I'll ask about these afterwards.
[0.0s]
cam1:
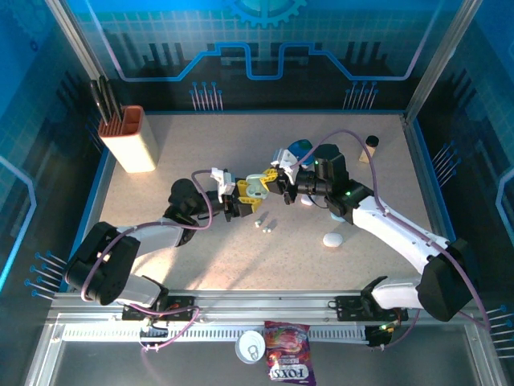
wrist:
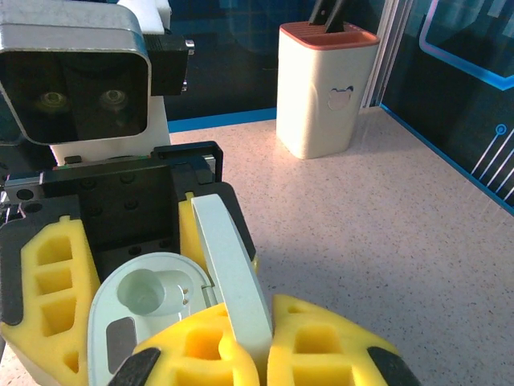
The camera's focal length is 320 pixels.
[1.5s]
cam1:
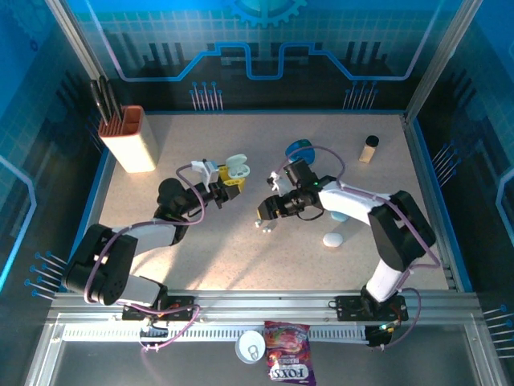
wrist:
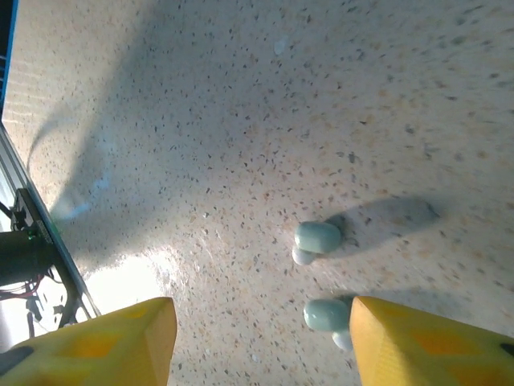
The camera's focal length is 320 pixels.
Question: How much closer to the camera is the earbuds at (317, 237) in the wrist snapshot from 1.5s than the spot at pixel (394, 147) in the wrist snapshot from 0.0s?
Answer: 486 millimetres

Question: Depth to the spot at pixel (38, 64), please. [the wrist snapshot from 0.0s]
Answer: 87 millimetres

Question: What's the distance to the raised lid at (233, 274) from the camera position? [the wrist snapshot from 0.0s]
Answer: 72 millimetres

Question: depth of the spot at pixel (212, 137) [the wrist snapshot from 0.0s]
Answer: 634 millimetres

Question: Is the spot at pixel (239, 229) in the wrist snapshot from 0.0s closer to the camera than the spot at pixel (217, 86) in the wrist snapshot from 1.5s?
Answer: yep

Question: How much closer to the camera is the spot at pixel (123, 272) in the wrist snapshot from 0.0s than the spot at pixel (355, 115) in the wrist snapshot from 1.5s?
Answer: 34 millimetres

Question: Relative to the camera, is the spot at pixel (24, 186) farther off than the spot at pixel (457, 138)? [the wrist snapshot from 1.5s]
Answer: yep

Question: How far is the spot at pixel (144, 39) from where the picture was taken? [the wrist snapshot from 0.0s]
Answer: 110 millimetres

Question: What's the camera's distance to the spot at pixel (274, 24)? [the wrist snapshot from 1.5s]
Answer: 167 millimetres

